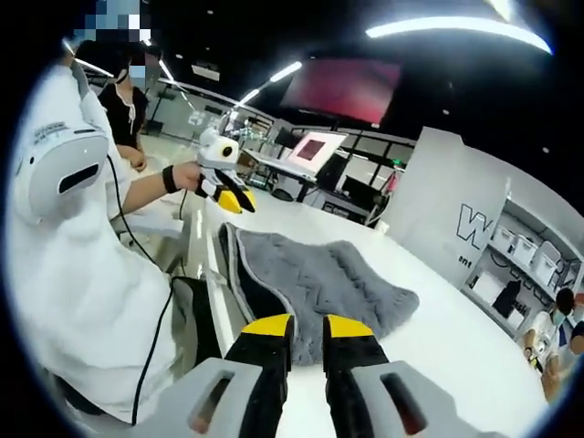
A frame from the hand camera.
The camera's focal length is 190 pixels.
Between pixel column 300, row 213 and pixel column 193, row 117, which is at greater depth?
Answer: pixel column 193, row 117
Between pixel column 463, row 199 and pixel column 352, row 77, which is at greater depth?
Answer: pixel column 463, row 199
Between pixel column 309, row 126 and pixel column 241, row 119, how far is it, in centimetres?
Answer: 227
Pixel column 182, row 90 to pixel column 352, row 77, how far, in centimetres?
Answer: 631
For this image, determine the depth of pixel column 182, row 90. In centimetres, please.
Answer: 394
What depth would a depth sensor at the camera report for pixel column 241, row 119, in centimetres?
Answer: 534
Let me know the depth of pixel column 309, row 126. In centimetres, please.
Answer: 520
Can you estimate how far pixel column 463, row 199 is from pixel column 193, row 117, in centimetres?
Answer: 700
